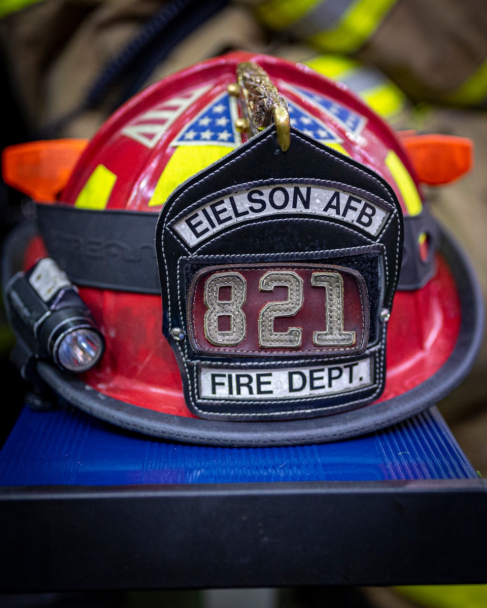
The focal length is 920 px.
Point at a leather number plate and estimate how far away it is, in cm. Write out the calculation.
Location: (277, 310)
Edges: (187, 309), (368, 310)
Size in the image = √((368 - 187)² + (310 - 309)²) = 181 px
True size ≈ 9.7 cm
Distance from the camera = focal length · true size / size in the image = 920 · 9.7 / 181 = 49.3 cm
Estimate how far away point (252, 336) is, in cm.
49.7
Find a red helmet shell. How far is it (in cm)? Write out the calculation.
Location: (176, 156)
Edges: (67, 183), (447, 265)
Size in the image = √((447 - 67)² + (265 - 183)²) = 389 px
True size ≈ 23.2 cm
Distance from the camera = focal length · true size / size in the image = 920 · 23.2 / 389 = 54.9 cm
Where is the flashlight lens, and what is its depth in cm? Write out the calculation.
Location: (79, 349)
Edges: (61, 365), (98, 335)
Size in the image = √((98 - 61)² + (365 - 335)²) = 48 px
True size ≈ 2.7 cm
Distance from the camera = focal length · true size / size in the image = 920 · 2.7 / 48 = 51.8 cm
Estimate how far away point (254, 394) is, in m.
0.51
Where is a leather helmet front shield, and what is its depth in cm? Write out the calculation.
Location: (280, 280)
Edges: (265, 419), (294, 129)
Size in the image = √((294 - 265)² + (419 - 129)²) = 291 px
True size ≈ 15.6 cm
Distance from the camera = focal length · true size / size in the image = 920 · 15.6 / 291 = 49.3 cm
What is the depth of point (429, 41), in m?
0.76
